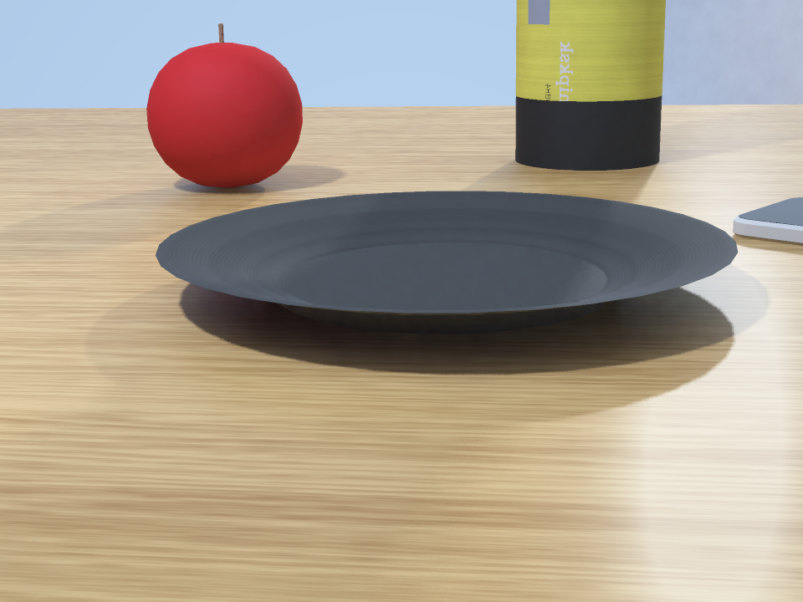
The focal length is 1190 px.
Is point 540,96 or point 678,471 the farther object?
point 540,96

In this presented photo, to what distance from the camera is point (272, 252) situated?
1.481ft

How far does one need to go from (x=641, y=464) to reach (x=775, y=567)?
0.170 ft

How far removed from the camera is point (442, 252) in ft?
1.530

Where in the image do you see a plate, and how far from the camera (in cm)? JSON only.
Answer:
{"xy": [447, 257], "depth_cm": 45.8}

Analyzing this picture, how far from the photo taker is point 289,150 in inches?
25.25

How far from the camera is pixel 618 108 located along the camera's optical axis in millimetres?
685

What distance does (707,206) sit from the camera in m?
0.577

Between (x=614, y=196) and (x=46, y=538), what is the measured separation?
423 mm

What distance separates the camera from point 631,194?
0.613 meters

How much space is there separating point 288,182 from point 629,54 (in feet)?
0.681

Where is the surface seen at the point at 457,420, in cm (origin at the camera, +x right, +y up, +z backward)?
(1.4, -3.0, -29.8)

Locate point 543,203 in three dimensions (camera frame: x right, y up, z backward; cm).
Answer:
(6.0, 4.1, -50.3)

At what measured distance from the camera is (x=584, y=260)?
0.450 m

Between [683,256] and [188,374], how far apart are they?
179 millimetres

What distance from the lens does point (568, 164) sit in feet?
2.279

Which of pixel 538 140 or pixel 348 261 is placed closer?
pixel 348 261

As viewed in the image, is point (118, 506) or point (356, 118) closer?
point (118, 506)
